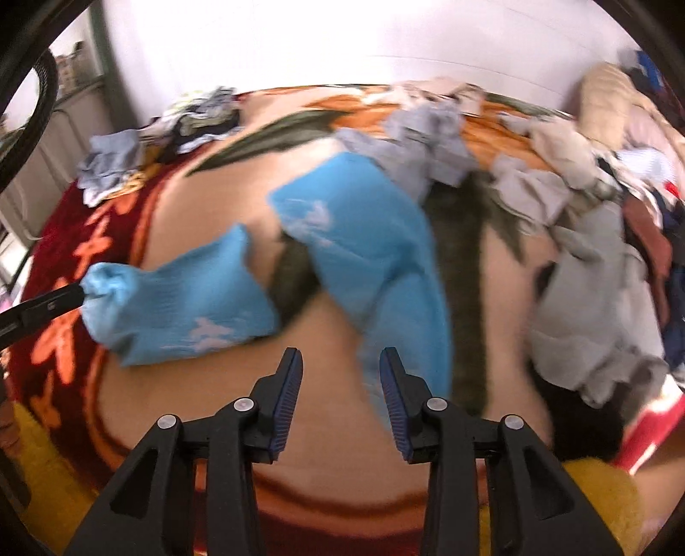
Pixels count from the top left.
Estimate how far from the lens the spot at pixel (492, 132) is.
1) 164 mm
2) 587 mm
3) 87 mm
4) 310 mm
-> 4) 310 mm
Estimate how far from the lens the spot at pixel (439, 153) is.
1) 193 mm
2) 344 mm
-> 1) 193 mm
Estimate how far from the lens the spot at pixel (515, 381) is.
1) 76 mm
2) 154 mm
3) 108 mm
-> 2) 154 mm
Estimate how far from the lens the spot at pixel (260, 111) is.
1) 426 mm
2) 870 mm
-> 1) 426 mm
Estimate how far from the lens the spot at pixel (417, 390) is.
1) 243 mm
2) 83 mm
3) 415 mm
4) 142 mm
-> 2) 83 mm
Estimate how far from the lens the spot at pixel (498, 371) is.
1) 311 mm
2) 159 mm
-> 2) 159 mm
